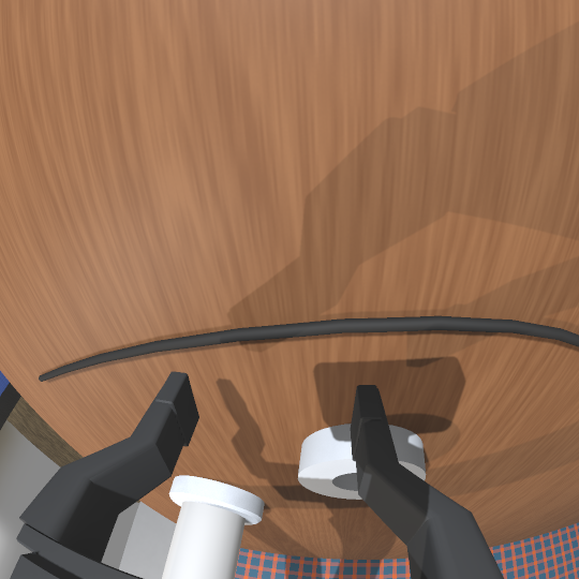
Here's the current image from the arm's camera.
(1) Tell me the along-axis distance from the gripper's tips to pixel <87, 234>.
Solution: 1.4 centimeters
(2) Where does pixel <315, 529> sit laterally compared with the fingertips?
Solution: Right: 1.2 centimeters
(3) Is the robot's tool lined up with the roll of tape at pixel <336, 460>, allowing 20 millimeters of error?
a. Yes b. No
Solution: b. No
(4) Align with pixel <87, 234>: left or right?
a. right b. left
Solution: b. left
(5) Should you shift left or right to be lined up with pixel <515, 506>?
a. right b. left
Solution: a. right
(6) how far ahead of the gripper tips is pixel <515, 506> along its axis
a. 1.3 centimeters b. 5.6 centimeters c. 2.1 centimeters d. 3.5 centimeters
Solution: b. 5.6 centimeters
